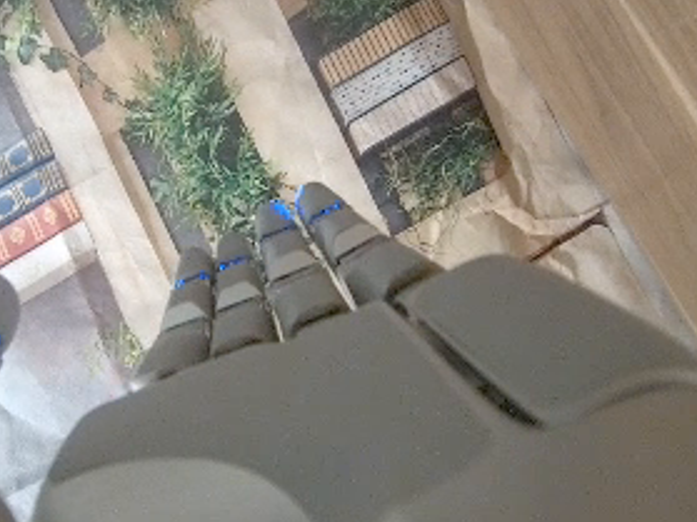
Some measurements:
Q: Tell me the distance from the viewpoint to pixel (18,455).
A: 522 mm
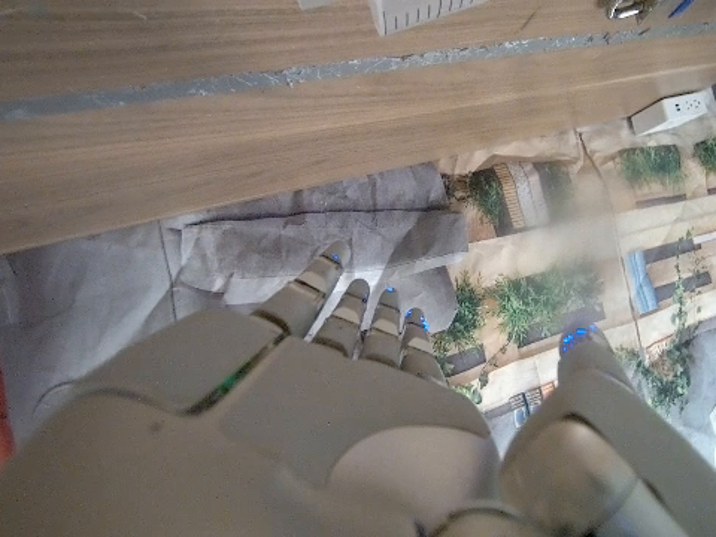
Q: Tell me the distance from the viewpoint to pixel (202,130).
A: 319 mm
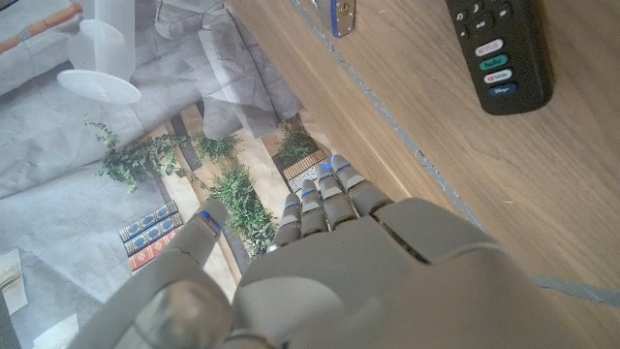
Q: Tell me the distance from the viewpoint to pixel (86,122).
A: 601 mm
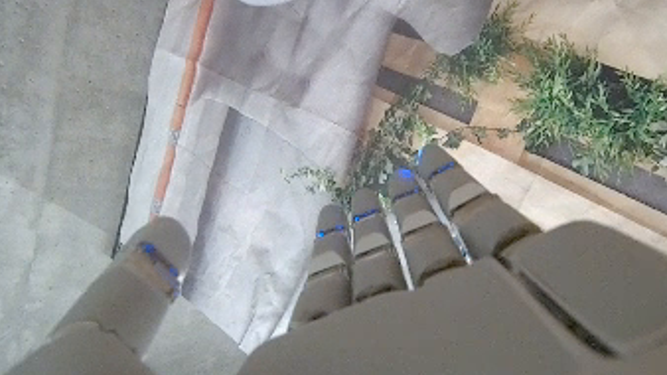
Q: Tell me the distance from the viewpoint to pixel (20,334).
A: 1047 mm
